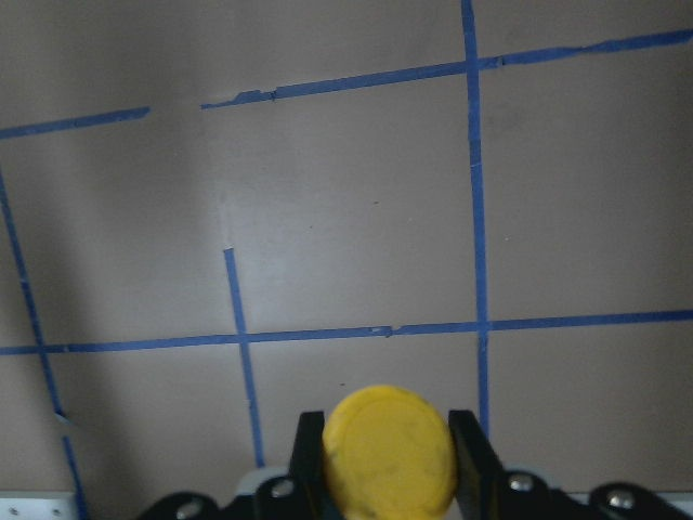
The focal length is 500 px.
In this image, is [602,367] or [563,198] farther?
[602,367]

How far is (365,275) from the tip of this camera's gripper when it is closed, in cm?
33.9

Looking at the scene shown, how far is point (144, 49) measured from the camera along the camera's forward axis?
47.1 centimetres

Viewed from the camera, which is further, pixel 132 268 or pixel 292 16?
pixel 132 268

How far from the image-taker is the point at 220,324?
0.532 meters

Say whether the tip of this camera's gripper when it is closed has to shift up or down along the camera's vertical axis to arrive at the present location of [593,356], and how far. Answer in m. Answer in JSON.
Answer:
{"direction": "down", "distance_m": 0.035}

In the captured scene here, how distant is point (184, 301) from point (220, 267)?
0.058 meters

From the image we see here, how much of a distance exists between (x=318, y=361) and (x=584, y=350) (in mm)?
261

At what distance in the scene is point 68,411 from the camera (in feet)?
1.932

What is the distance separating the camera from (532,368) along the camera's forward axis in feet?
1.626

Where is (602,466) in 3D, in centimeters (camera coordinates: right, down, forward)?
(25.8, 21.0, 51.0)

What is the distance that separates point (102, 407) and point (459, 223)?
0.452 m

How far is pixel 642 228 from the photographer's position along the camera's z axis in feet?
1.470

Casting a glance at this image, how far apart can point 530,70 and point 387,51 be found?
124 millimetres

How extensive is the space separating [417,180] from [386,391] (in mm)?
341

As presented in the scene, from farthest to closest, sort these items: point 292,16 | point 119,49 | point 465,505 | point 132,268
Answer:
1. point 132,268
2. point 119,49
3. point 292,16
4. point 465,505

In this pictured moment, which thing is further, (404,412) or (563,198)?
(563,198)

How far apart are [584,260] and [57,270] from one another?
1.762 feet

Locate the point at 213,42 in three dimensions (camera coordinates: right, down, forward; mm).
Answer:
(-124, -199, 461)

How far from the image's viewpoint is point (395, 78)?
17.57 inches

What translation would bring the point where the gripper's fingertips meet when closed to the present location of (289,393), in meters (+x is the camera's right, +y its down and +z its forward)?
(-0.075, 0.086, 0.380)

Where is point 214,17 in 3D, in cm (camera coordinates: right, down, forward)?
(-12.1, -21.9, 45.5)

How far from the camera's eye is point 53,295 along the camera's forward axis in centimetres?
55.2

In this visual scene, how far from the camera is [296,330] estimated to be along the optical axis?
0.522 meters

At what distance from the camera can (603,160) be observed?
43.9 cm

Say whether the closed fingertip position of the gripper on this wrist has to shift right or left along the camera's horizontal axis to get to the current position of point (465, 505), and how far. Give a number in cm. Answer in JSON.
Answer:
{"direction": "right", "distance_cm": 1.9}

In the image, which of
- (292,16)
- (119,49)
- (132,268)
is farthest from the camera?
(132,268)
